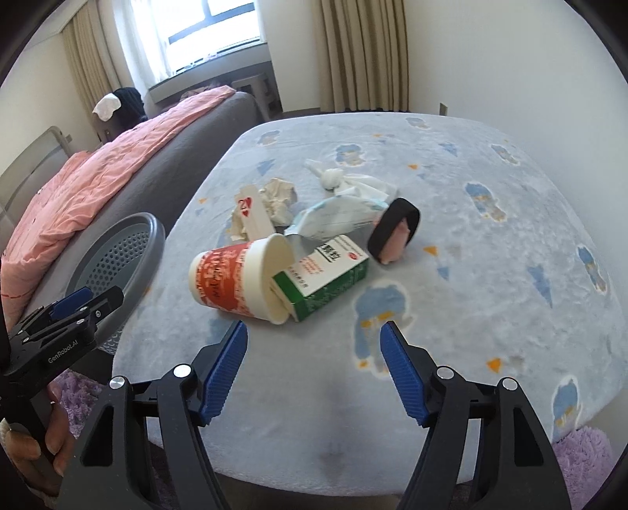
camera to the light blue cloth @ 491,243 distance pls
Answer:
around 224 millimeters
How far does the camera sit from the surface at 192,385?
Answer:
around 67 millimeters
What distance separates the grey perforated bin @ 122,251 from the camera?
Answer:
around 386 millimeters
Can you tell me which is farther away, the surface at 139,321 or the red-and-white paper cup @ 240,279?
Answer:
the surface at 139,321
Looking at this photo, would you say the green-and-white carton @ 326,277 is nearer to the camera than the pale blue wrapper @ 338,218?
Answer:
yes
